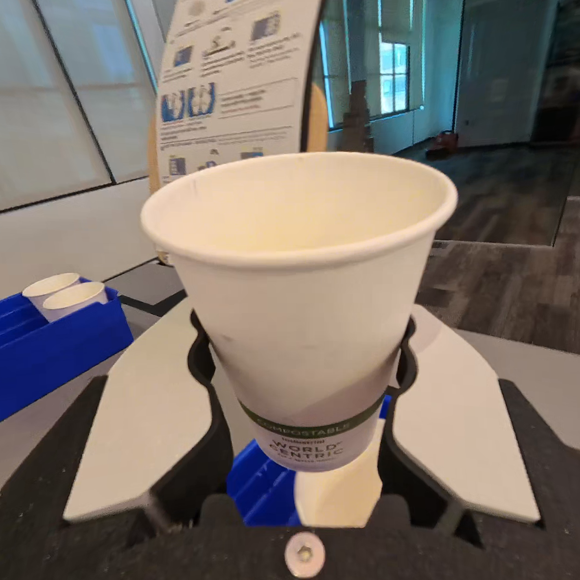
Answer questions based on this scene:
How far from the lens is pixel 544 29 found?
463.6cm

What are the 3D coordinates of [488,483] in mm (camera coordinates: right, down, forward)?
(38, 37, 57)

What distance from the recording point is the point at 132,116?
3.188m

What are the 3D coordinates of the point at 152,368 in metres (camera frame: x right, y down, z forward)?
(-0.037, 0.022, 0.089)

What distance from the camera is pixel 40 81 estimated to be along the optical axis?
8.816 ft

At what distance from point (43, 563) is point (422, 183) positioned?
0.121 metres

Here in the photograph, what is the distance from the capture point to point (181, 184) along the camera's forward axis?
0.380 ft

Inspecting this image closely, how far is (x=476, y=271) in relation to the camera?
212.3 centimetres

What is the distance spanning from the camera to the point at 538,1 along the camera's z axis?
4602 millimetres

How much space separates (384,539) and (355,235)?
0.343 ft

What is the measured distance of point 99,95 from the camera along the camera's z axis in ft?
9.753

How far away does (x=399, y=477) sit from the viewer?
0.212 feet

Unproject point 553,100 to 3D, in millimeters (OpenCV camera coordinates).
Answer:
(3728, -2594, 4750)

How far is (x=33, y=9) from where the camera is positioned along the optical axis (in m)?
2.630
